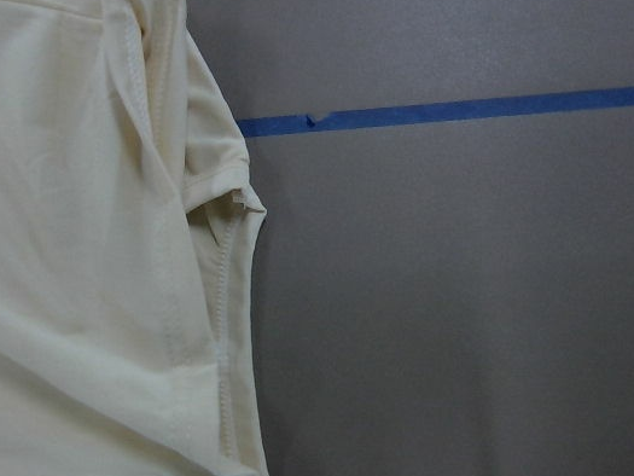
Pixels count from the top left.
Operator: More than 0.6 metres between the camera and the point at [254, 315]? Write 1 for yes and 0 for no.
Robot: 0
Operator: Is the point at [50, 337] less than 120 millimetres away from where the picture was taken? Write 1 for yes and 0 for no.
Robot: 0
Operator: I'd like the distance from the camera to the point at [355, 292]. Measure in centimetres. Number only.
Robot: 26.8
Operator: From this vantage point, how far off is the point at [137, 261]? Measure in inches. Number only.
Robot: 10.4
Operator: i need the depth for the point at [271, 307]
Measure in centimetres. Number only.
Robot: 27.0
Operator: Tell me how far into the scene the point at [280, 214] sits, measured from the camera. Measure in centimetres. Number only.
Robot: 27.9
